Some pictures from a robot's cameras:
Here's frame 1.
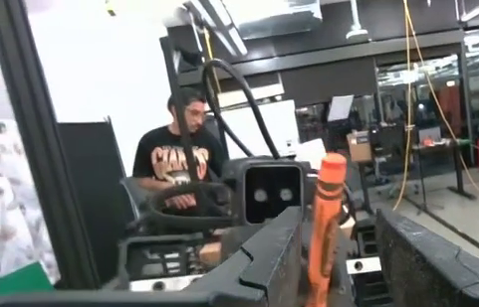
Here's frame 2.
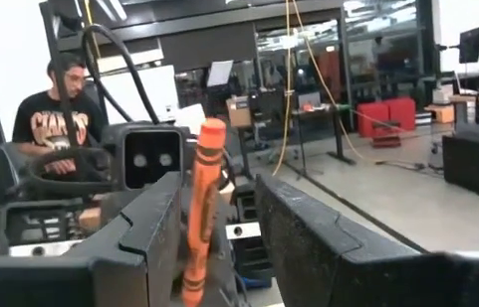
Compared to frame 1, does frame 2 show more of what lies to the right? yes
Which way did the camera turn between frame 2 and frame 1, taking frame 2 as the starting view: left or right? left
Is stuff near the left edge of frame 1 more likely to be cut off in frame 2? yes
